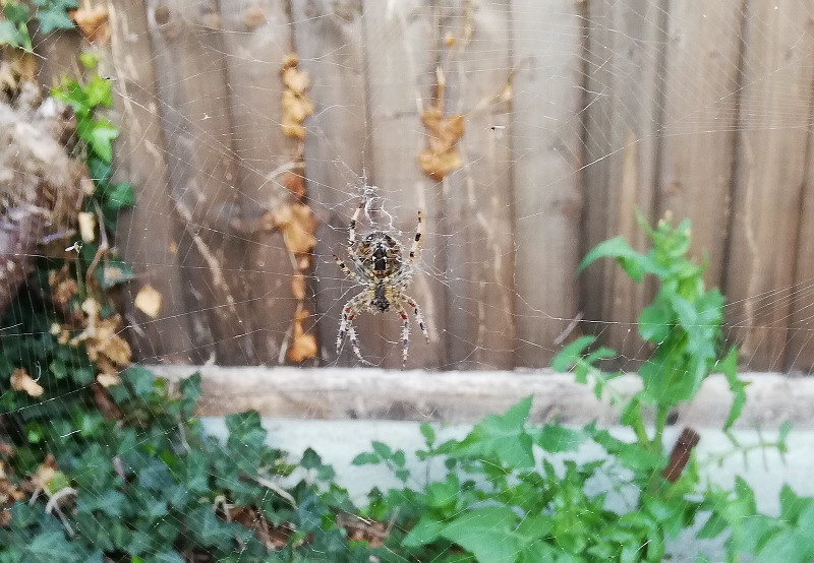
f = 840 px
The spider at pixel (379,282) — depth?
~20cm
